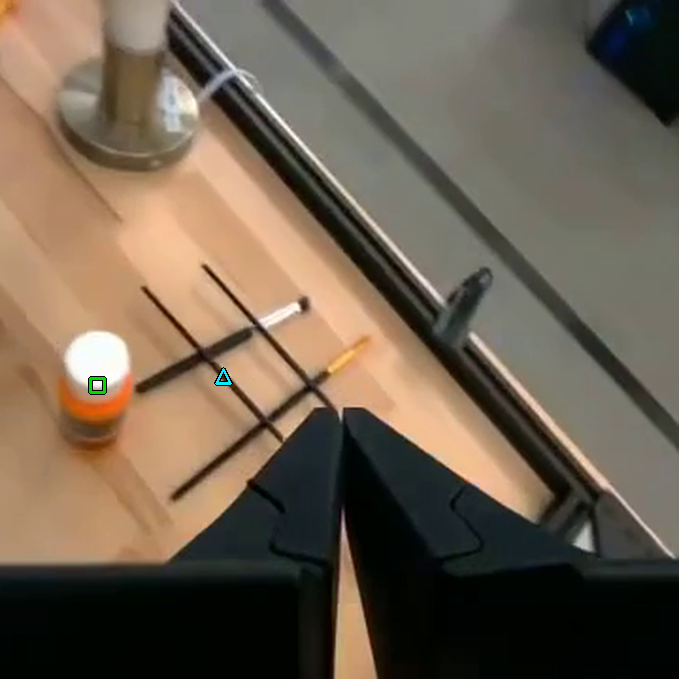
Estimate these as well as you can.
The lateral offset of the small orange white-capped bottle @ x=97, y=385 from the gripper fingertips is 9.4cm to the left.
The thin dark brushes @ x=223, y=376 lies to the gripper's left.
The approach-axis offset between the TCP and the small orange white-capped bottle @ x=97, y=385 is 13.9cm.
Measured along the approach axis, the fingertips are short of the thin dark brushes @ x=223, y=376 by 25.0cm.
